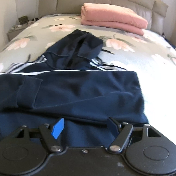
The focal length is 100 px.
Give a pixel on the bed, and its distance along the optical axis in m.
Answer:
[153,57], 0.532 m

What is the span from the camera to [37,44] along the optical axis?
47.3cm

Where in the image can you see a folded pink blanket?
[112,20]

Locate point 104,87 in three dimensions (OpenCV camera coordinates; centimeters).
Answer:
(4.7, -0.3, 29.2)

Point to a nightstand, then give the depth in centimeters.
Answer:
(17, 28), 102.6 centimeters

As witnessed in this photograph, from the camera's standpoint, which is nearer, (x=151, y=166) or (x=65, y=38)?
(x=151, y=166)

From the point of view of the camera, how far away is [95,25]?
0.764 metres

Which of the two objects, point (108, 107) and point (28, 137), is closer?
point (28, 137)

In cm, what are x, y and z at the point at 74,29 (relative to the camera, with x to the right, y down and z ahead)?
(-9.7, -43.9, 65.9)

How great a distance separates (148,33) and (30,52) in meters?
1.341

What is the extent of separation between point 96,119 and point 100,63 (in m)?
0.225

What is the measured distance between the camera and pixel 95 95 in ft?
0.895

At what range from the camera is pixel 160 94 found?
1.050 feet

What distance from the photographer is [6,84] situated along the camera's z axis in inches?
10.32

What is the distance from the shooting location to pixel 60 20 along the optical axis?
854 millimetres

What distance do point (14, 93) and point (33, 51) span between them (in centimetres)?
27.0

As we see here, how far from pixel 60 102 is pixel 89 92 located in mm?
84

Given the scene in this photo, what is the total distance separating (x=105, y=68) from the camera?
0.353 metres

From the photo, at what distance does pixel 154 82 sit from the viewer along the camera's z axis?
36.4 centimetres

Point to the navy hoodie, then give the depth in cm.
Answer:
[79,89], 28.0 cm

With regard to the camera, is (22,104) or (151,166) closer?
(151,166)
